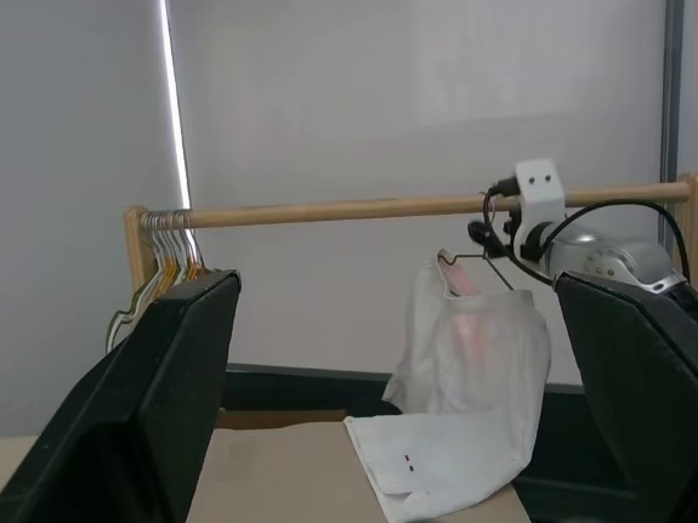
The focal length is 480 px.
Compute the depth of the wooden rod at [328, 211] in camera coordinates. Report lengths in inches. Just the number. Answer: 30.8
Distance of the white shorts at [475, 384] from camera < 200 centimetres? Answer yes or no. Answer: Yes.
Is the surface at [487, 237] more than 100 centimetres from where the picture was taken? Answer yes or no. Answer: No.
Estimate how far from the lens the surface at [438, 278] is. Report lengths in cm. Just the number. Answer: 64.9
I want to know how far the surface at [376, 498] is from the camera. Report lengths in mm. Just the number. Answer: 539
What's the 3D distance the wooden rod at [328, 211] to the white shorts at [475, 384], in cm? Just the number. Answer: 34.9
